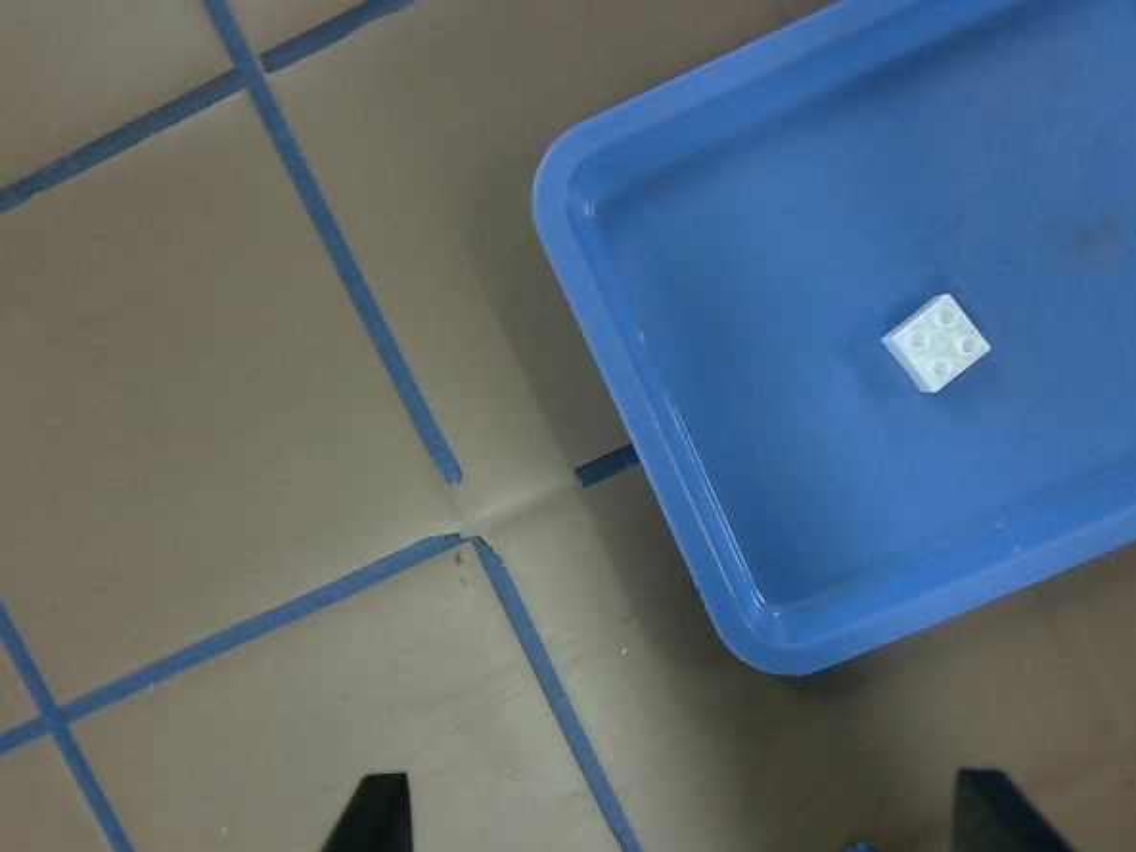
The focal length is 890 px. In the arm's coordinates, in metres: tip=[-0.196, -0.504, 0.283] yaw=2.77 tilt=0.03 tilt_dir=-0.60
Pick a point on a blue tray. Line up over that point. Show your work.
Blue tray: pixel (1016, 157)
Where the gripper would land: (661, 521)
Gap right in the image ~ 0.169 m
Gap up in the image ~ 0.175 m
Image right, in the arm's axes = (cos(yaw), sin(yaw)) = (cos(2.77), sin(2.77)) = (-0.932, 0.363)
Image up, in the arm's axes = (-sin(yaw), cos(yaw)) = (-0.363, -0.932)
Move = gap right * image right + gap up * image up = 0.169 * (-0.932, 0.363) + 0.175 * (-0.363, -0.932) = (-0.221, -0.102) m
Goal = tip + move = (-0.196, -0.504) + (-0.221, -0.102) = (-0.417, -0.606) m
Length of the move = sqrt((-0.221)**2 + (-0.102)**2) = 0.243 m
Lined up already (within 0.02 m)? 0.243 >= 0.02, so no
